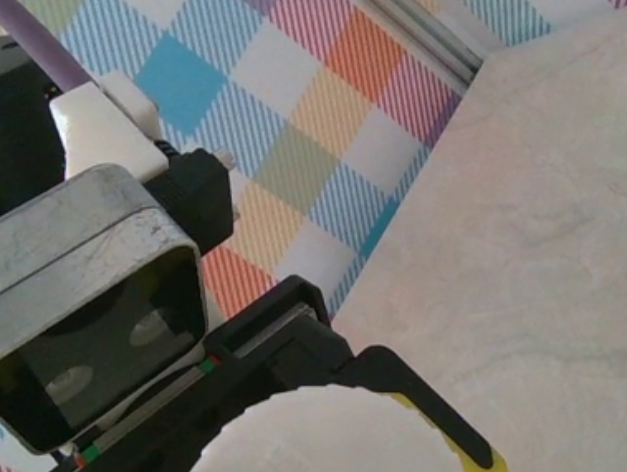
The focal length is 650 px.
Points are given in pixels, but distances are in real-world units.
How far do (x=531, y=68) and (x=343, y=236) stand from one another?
302mm

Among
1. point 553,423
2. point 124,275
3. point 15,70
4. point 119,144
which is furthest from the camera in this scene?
point 553,423

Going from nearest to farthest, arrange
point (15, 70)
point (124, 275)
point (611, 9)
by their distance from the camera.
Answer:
point (124, 275) → point (15, 70) → point (611, 9)

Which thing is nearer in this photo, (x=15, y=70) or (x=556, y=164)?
(x=15, y=70)

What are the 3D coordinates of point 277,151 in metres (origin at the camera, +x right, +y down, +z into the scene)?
(-0.045, -0.104, 0.822)

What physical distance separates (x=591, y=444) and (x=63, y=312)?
1.221 feet

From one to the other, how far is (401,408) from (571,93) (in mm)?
610

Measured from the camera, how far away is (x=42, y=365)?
0.332 feet

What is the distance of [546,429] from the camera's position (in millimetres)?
418

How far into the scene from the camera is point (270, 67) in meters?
0.816

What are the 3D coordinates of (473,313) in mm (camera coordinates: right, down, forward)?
(138, 67, 557)

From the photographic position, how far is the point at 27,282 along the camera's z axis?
3.89 inches

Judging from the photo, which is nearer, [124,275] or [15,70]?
[124,275]

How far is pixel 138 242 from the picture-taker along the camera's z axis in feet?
0.344

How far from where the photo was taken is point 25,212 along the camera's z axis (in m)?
0.106

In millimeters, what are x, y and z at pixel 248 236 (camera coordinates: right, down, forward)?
(-80, 1, 813)

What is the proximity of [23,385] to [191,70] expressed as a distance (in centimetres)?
72.1

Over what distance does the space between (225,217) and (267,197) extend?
685 millimetres

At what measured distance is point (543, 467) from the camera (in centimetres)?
40.3

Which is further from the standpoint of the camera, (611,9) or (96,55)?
(96,55)

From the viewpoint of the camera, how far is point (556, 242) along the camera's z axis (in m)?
0.520

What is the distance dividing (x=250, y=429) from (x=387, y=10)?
2.732 feet

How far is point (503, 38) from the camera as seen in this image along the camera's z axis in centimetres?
81.0
